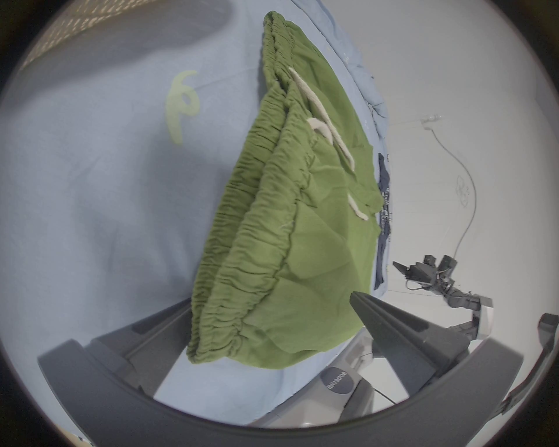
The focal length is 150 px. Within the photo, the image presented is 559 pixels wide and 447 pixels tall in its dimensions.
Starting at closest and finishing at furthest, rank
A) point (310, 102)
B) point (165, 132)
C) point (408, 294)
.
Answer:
point (165, 132)
point (310, 102)
point (408, 294)

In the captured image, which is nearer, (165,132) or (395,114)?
(165,132)

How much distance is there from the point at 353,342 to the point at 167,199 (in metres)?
0.573

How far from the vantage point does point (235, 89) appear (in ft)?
0.294

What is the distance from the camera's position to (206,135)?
3.12 inches

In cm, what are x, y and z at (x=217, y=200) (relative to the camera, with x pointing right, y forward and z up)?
(-3.8, 8.7, 1.4)

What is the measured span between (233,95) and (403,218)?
3.803 ft

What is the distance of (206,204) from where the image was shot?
8.3cm

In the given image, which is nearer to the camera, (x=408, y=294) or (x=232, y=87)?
(x=232, y=87)

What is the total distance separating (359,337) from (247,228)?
1.910 ft

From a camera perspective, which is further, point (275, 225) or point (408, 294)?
point (408, 294)

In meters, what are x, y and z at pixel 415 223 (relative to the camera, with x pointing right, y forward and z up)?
(0.897, 0.776, -0.002)

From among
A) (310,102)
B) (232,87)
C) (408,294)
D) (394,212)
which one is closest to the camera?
(232,87)

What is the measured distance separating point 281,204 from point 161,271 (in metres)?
0.073

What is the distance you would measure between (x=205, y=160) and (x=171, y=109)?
0.039 m

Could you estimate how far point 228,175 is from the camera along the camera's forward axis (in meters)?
0.093

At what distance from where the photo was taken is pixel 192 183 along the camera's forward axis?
0.076 metres

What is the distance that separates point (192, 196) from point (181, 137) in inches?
1.38

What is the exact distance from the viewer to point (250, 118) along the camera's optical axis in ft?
0.336

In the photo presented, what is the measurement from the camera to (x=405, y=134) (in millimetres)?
914

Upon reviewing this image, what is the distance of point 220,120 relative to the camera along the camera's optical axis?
0.085 metres

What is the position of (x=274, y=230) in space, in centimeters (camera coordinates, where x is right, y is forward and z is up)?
(-0.3, 7.7, -0.4)

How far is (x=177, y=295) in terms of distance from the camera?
0.225 feet
